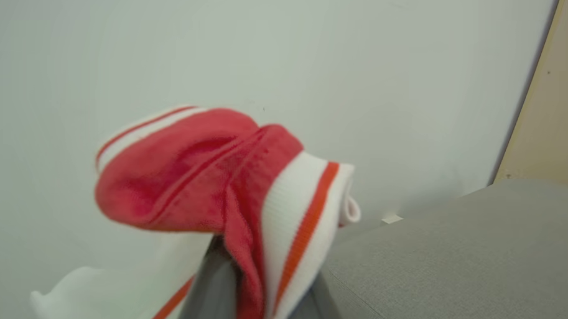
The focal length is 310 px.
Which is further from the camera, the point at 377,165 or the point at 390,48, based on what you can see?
the point at 377,165

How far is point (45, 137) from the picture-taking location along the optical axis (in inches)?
17.93

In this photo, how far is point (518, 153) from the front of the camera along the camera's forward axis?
1.518 meters

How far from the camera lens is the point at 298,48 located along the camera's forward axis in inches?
27.92

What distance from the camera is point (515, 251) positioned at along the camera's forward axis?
0.663 m

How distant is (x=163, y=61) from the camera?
53.8 cm

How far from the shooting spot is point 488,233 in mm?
728

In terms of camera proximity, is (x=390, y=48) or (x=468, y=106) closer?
(x=390, y=48)

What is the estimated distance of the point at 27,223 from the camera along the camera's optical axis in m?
0.470

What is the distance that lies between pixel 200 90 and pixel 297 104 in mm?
254

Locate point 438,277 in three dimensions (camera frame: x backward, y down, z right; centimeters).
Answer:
(-57.9, 22.0, 28.7)

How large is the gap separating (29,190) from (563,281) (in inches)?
38.21

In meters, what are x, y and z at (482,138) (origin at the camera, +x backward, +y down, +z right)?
(-1.470, -0.094, 0.896)

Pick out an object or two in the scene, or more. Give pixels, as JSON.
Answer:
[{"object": "striped fabric", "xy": [224, 183]}]

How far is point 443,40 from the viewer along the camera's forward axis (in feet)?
3.391

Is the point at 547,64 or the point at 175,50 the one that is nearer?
the point at 175,50

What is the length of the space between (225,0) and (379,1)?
43.6 centimetres

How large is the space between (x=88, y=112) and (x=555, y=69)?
5.753 feet
